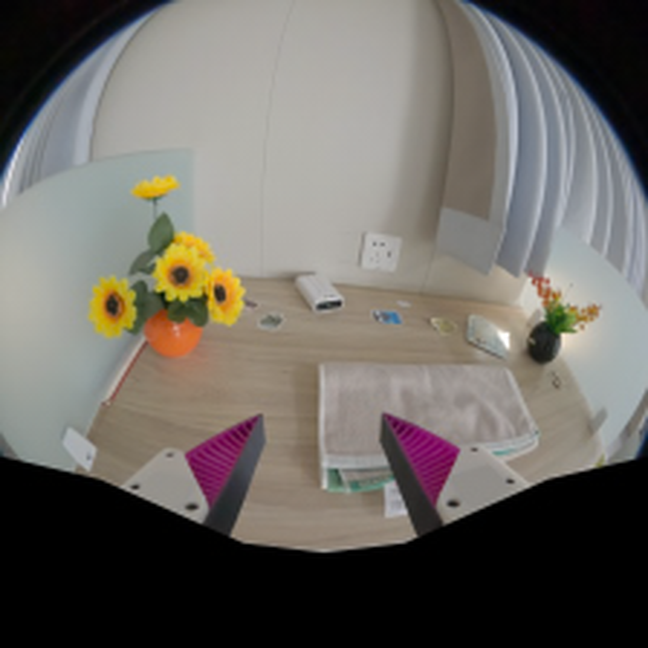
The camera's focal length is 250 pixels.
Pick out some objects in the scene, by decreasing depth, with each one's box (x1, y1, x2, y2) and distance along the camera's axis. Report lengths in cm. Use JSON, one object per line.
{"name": "white wall socket", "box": [362, 231, 402, 272], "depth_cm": 56.8}
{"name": "sticker", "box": [373, 310, 402, 324], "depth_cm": 52.6}
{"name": "white power bank", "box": [295, 275, 344, 312], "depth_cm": 52.5}
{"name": "sticker", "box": [431, 318, 457, 336], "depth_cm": 52.0}
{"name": "sticker", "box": [257, 312, 284, 330], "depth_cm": 46.7}
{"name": "folded beige towel", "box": [318, 362, 538, 469], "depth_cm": 32.4}
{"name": "orange vase", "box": [145, 310, 202, 356], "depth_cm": 30.8}
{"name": "yellow sunflower", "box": [205, 269, 246, 327], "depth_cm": 29.6}
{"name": "yellow sunflower", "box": [174, 231, 214, 263], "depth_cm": 29.4}
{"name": "yellow sunflower", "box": [153, 243, 205, 301], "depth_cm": 24.5}
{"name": "yellow sunflower", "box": [130, 176, 179, 200], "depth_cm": 20.7}

